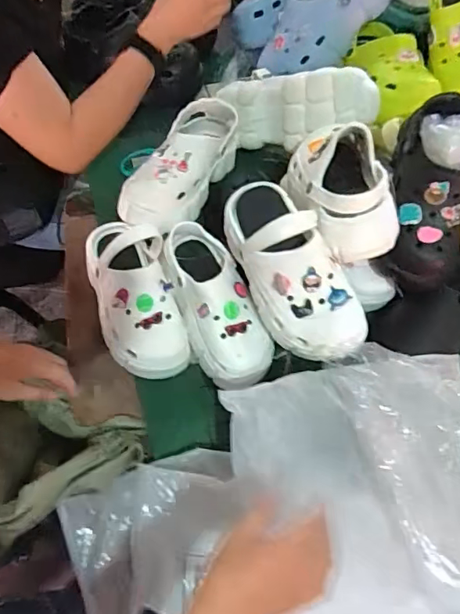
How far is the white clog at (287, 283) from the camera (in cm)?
61.1
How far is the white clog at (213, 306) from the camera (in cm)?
70.2
